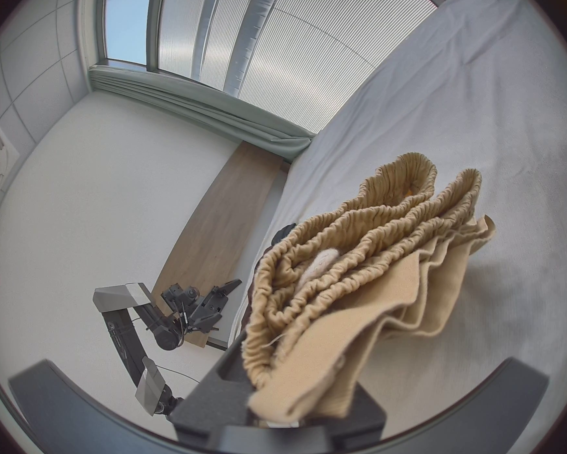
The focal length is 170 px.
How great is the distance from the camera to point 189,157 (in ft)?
3.666

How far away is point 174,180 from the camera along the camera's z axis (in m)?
1.020

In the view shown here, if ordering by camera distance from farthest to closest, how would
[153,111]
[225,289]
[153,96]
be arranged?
[153,111] → [153,96] → [225,289]

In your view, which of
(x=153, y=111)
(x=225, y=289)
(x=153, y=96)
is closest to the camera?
(x=225, y=289)

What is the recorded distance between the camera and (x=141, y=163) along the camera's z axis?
950 mm

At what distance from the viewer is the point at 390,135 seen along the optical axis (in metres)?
0.360

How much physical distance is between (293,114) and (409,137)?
1.066 m

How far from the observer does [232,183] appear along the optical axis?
1168 millimetres

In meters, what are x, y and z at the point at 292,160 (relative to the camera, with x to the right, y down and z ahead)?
(0.082, -0.565, 1.370)

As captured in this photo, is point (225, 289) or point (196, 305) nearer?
point (196, 305)

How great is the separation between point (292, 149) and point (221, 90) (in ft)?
2.442

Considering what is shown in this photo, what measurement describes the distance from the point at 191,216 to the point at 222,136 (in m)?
0.773

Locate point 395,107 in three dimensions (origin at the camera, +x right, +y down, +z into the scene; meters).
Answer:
(0.330, -0.347, 0.374)

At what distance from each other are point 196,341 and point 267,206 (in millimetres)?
979

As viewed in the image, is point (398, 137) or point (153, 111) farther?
point (153, 111)

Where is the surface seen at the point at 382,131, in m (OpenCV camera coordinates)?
(0.282, -0.271, 0.401)

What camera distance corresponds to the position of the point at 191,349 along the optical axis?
74.3 cm

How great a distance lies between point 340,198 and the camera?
0.465m

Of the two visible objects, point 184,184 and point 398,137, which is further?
point 184,184

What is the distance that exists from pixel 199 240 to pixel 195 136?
2.944 ft

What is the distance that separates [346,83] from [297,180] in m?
0.724

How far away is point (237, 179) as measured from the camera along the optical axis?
1195 mm

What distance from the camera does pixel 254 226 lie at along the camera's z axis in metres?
1.121
